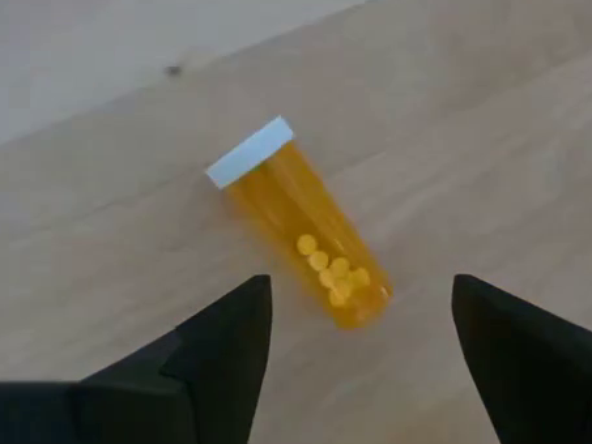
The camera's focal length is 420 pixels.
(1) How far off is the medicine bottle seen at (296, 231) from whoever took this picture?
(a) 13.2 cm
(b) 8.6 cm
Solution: a
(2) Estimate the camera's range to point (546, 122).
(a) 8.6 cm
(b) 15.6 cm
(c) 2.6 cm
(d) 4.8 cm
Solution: b
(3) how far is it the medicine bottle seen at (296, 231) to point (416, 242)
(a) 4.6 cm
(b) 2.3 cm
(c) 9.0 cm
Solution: a
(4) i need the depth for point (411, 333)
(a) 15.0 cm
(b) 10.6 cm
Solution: a
